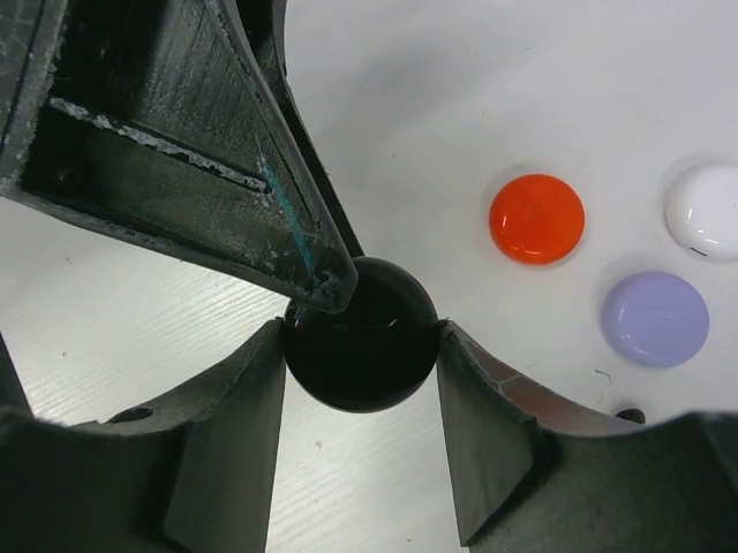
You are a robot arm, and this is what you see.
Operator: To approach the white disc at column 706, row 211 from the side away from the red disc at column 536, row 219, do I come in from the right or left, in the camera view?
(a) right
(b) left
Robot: a
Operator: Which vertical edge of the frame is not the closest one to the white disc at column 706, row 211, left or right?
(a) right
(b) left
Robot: b
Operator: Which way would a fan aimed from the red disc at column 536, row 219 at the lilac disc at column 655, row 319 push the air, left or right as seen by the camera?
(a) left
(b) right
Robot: b
